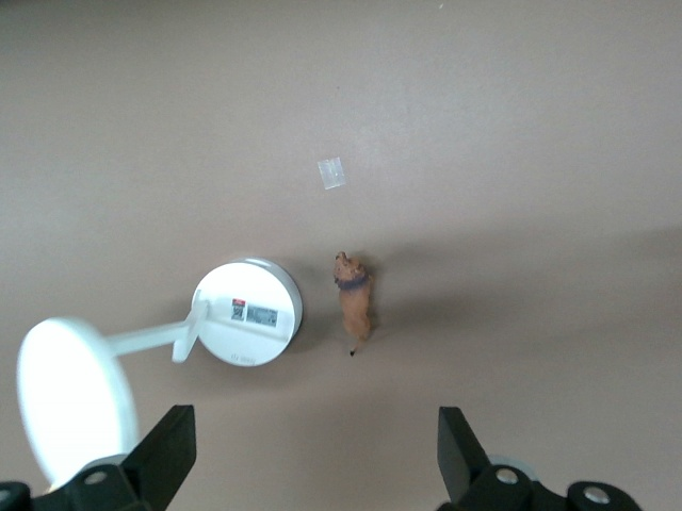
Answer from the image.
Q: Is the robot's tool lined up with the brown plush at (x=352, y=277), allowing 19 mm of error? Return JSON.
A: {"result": false}
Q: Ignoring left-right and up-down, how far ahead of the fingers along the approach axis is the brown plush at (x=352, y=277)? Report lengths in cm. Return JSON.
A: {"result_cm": 22.7}
